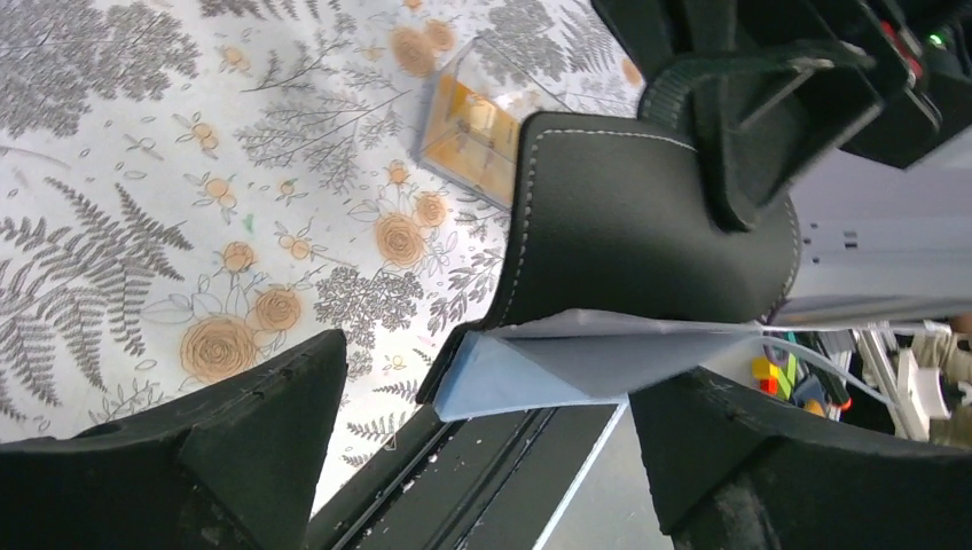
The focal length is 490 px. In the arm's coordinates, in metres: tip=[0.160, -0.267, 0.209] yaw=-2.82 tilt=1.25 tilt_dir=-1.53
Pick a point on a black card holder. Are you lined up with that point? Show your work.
Black card holder: pixel (622, 249)
Spot straight below the gripper: (481, 342)
Offset right in the image ≈ 0.004 m
Offset up in the image ≈ 0.018 m
Image right, in the arm's axes = (cos(yaw), sin(yaw)) = (cos(-2.82), sin(-2.82)) = (-0.949, -0.316)
Image up, in the arm's axes = (-sin(yaw), cos(yaw)) = (0.316, -0.949)
Move = offset right · image right + offset up · image up = 0.004 · (-0.949, -0.316) + 0.018 · (0.316, -0.949) = (0.002, -0.018) m
Goal = tip + move = (0.160, -0.267) + (0.002, -0.018) = (0.162, -0.285) m
Distance to move = √(0.002² + (-0.018)²) = 0.018 m
Lined up (within 0.02 m)? 0.018 < 0.02, so yes
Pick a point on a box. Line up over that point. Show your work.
Box: pixel (480, 108)
Spot straight below the gripper: (481, 342)
Offset right in the image ≈ 0.146 m
Offset up in the image ≈ 0.245 m
Image right, in the arm's axes = (cos(yaw), sin(yaw)) = (cos(-2.82), sin(-2.82)) = (-0.949, -0.316)
Image up, in the arm's axes = (-sin(yaw), cos(yaw)) = (0.316, -0.949)
Move = offset right · image right + offset up · image up = 0.146 · (-0.949, -0.316) + 0.245 · (0.316, -0.949) = (-0.061, -0.279) m
Goal = tip + move = (0.160, -0.267) + (-0.061, -0.279) = (0.099, -0.546) m
Distance to move = √((-0.061)² + (-0.279)²) = 0.286 m
Lined up already (within 0.02 m)? 0.286 ≥ 0.02, so no
